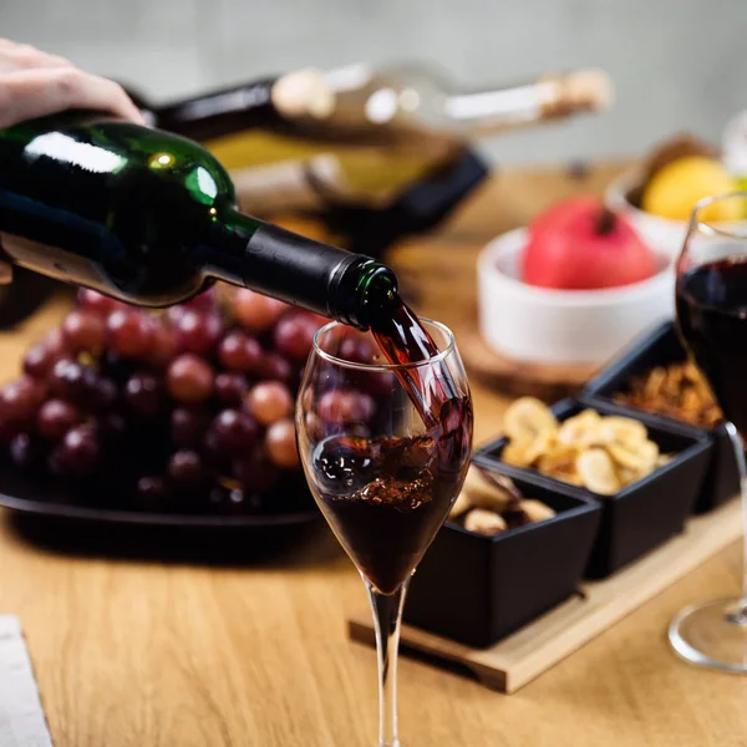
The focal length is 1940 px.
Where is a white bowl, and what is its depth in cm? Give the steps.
Pixel: (562, 310)
Opposite edges: (479, 303), (669, 318)
Apparent size = √((669 - 479)² + (318 - 303)²) = 191 px
True size ≈ 11.1 cm
Distance = focal length × true size / apparent size = 1940 × 11.1 / 191 = 112.7 cm
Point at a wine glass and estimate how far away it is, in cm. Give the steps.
Pixel: (382, 466)
Opposite edges: (371, 335), (394, 746)
Apparent size = √((394 - 371)² + (746 - 335)²) = 412 px
True size ≈ 16.4 cm
Distance = focal length × true size / apparent size = 1940 × 16.4 / 412 = 77.2 cm
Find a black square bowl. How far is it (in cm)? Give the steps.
Pixel: (634, 502)
Opposite edges: (474, 460), (696, 497)
Apparent size = √((696 - 474)² + (497 - 460)²) = 225 px
True size ≈ 10.9 cm
Distance = focal length × true size / apparent size = 1940 × 10.9 / 225 = 94.0 cm
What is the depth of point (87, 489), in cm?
100.1
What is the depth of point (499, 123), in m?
1.309
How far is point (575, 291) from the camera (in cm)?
114.5
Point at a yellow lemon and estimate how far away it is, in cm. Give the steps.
Pixel: (692, 189)
Opposite edges: (645, 189), (742, 201)
Apparent size = √((742 - 645)² + (201 - 189)²) = 98 px
True size ≈ 6.3 cm
Distance = focal length × true size / apparent size = 1940 × 6.3 / 98 = 124.7 cm
